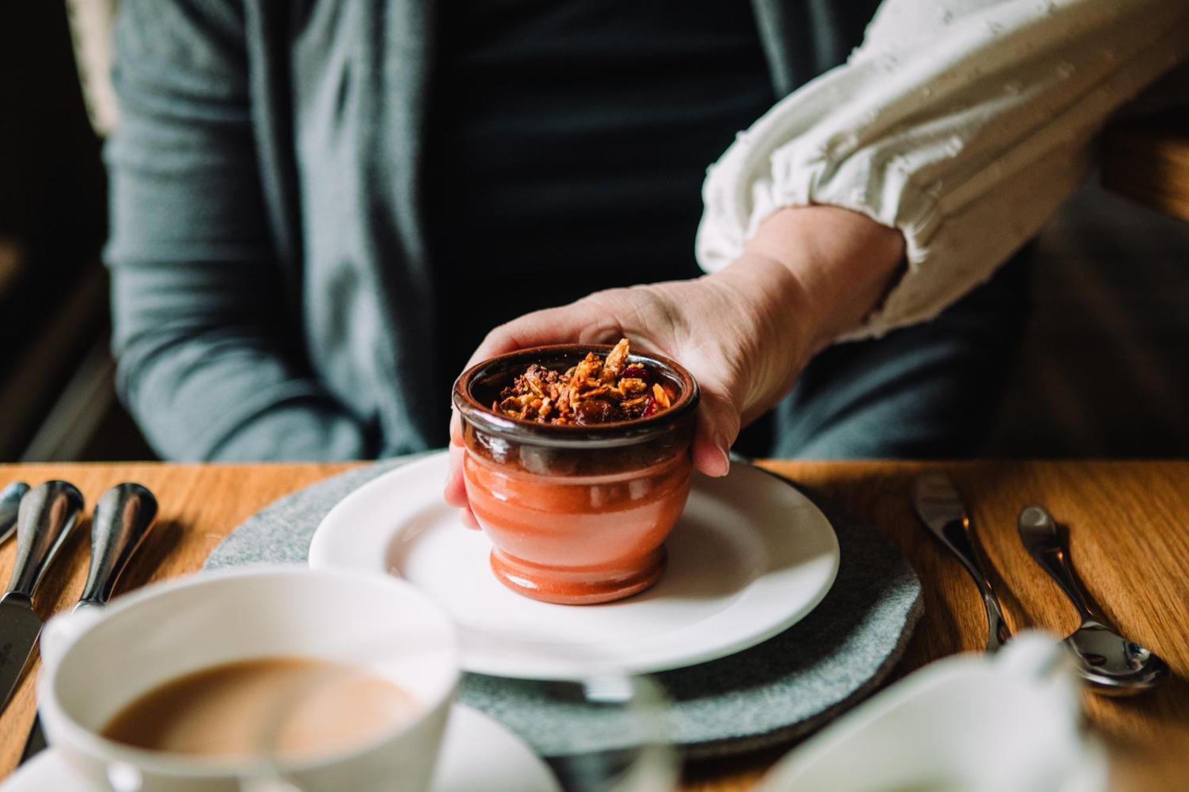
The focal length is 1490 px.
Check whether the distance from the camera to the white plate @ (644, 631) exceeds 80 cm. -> No.
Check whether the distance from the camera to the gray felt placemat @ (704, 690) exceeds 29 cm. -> Yes.
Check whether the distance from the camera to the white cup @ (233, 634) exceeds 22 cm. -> Yes.
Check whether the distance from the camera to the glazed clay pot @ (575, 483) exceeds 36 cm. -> Yes.
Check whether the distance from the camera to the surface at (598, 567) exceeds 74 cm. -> No.
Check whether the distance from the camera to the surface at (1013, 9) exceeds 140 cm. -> No.
